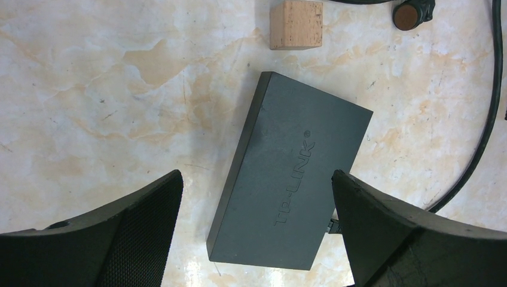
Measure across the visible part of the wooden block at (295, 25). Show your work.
Actual span ≈ 3.8 cm
Edge pixels: (270, 25), (321, 25)
Span in pixels = 321 - 270 = 51 px
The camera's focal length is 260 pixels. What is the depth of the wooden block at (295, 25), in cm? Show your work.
Distance from the camera = focal length · actual span / span in pixels = 260 · 3.8 / 51 = 19.4 cm
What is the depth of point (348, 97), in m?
0.240
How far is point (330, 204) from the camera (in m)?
0.232
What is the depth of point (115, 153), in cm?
19.3
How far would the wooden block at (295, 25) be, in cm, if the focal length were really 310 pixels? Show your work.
Distance from the camera = focal length · actual span / span in pixels = 310 · 3.8 / 51 = 23.1 cm
